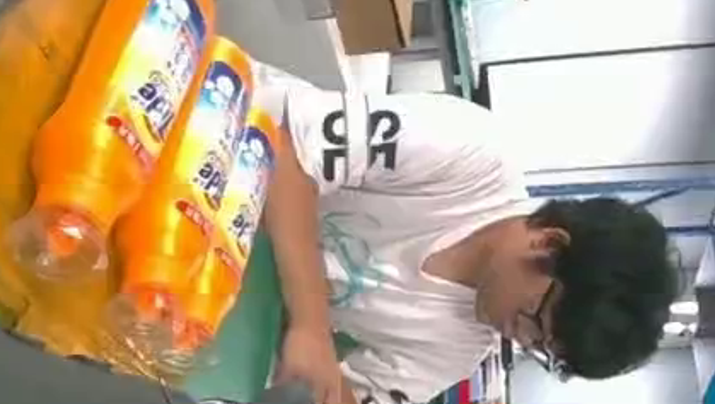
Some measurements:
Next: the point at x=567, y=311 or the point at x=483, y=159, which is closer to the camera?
the point at x=567, y=311
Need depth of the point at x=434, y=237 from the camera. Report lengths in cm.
105.7cm
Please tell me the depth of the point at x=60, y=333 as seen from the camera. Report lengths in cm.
55.9cm
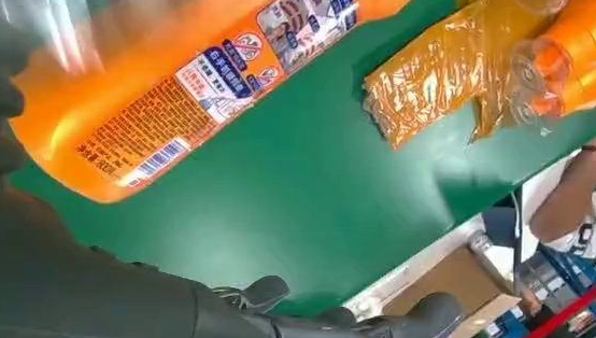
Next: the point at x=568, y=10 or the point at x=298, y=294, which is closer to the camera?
the point at x=568, y=10
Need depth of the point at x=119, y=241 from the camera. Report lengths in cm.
42.1cm
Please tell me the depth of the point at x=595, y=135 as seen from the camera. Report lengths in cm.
76.8cm
